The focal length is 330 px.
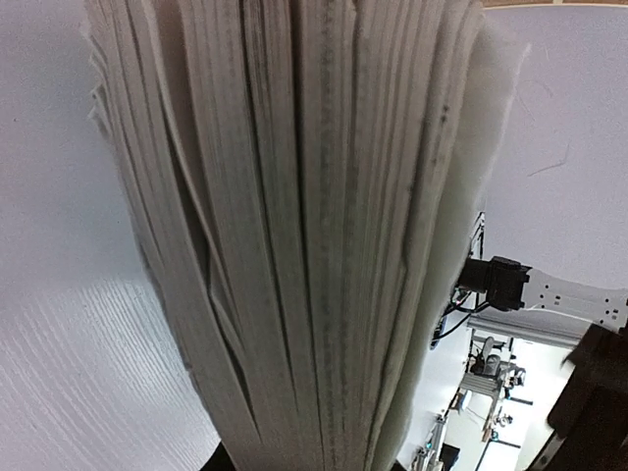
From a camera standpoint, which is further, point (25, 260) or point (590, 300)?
point (590, 300)

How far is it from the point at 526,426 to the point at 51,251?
5.296 metres

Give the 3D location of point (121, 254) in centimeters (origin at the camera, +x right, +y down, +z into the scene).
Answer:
(-9.5, 1.3, 15.5)

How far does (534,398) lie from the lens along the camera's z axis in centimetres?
328.1

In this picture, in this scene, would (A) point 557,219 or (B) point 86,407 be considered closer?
(B) point 86,407

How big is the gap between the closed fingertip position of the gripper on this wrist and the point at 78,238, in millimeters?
128

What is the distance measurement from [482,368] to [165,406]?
4639mm

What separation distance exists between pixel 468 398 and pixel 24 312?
4591 millimetres

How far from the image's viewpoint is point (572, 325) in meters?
0.626

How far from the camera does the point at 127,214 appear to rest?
0.156 meters

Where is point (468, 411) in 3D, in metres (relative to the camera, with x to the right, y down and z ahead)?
(2.112, 2.343, 3.533)

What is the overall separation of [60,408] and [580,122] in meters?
0.819

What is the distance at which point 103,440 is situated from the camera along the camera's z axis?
0.147 m

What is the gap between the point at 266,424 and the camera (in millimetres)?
60

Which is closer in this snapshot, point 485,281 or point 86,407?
point 86,407

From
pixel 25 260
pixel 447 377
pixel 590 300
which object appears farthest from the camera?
pixel 447 377

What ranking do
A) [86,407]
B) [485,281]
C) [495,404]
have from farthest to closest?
[495,404], [485,281], [86,407]

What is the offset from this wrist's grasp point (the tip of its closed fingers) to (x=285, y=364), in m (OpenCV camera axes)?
(-0.003, -0.028, -0.035)

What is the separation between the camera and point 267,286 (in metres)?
0.057

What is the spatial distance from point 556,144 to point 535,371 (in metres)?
4.072

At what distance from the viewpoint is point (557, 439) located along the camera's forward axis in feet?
0.461

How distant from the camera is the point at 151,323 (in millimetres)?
172

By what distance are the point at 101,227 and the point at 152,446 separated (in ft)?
0.485

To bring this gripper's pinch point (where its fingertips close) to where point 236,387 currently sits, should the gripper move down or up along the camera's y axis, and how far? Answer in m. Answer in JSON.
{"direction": "up", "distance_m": 0.022}

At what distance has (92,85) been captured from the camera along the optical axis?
13.0 cm

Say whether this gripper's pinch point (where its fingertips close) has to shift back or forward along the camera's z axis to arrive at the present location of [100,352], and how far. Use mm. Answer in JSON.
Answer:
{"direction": "forward", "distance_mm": 56}

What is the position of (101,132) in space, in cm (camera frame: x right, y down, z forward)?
(-10.0, -4.8, 13.9)
